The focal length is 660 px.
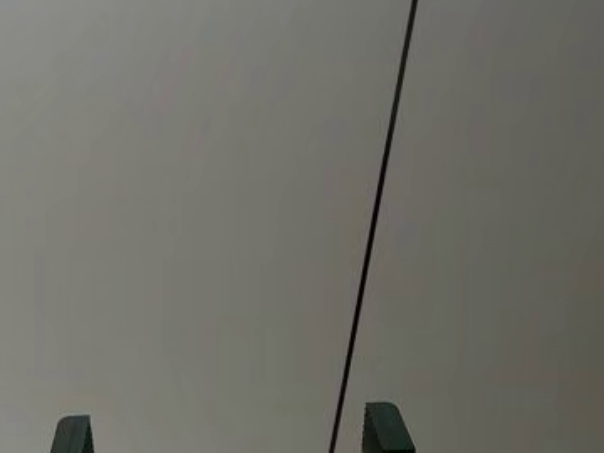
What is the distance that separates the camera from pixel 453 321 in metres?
0.484

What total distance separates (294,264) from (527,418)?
204mm

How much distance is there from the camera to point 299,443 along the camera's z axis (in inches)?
19.61

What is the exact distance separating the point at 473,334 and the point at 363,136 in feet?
0.531

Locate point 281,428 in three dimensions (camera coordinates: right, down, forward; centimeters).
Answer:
(-1.6, 15.2, 49.5)

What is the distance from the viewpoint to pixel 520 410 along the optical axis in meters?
0.499

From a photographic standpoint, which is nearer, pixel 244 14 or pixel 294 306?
pixel 244 14

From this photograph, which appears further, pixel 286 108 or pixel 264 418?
pixel 264 418

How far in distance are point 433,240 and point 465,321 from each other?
0.063 m

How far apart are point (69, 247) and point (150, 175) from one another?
8.0cm

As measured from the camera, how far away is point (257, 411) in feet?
1.613

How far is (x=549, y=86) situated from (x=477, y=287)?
14.2 centimetres

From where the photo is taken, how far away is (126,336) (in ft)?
1.560

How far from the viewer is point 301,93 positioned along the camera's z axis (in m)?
0.450

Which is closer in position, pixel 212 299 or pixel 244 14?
pixel 244 14

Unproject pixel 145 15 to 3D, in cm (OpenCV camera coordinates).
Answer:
(-10.5, -14.1, 43.4)

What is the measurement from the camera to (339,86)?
1.477 feet

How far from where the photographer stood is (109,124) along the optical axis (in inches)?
17.56

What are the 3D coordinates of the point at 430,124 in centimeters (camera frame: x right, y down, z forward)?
(8.4, -6.8, 45.8)

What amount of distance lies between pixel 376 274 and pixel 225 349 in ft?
0.399

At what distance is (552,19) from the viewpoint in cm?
44.7
